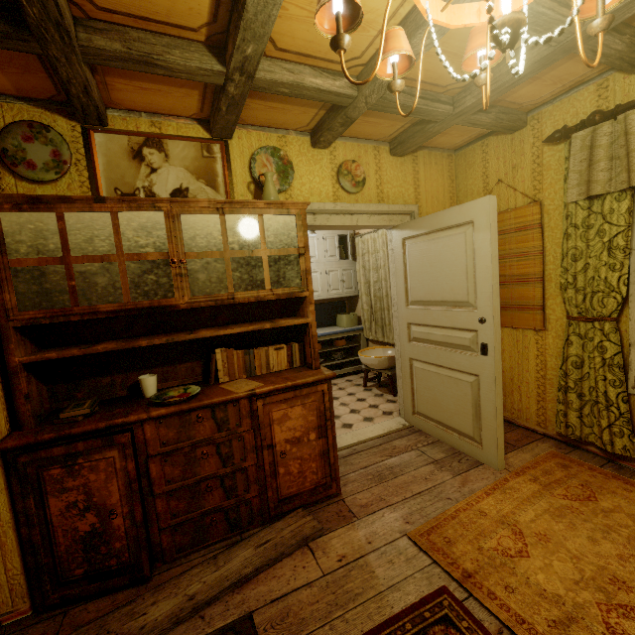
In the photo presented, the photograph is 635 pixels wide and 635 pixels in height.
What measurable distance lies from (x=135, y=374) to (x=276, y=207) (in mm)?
1536

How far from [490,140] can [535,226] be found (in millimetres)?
1004

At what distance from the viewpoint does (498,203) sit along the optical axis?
3105mm

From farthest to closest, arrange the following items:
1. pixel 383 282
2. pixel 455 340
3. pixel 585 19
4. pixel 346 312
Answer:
pixel 346 312
pixel 383 282
pixel 455 340
pixel 585 19

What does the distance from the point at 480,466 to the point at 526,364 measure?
3.66ft

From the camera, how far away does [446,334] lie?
2.79m

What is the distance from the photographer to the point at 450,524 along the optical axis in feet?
6.62

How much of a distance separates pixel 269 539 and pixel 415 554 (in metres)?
0.88

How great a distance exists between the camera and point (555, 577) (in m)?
1.62

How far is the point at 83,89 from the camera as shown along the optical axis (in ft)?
5.84

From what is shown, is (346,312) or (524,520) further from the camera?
(346,312)

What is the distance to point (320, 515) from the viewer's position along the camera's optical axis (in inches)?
87.4

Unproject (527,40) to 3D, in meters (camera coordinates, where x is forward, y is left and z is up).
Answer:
(0.83, -0.55, 0.72)

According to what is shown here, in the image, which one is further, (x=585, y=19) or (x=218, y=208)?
(x=218, y=208)

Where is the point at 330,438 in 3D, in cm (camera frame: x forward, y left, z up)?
(234, -10, -89)

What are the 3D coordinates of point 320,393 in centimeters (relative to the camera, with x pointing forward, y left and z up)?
(230, -3, -55)

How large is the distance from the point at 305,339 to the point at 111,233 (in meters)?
1.46

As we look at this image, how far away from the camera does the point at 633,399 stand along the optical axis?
2.35 metres

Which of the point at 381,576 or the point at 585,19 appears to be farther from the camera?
the point at 381,576

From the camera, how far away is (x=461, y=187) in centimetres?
346

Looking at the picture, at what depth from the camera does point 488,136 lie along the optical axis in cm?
311

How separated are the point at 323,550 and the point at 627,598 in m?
1.48

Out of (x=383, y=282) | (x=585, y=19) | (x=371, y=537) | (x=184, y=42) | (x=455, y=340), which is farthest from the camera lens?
(x=383, y=282)
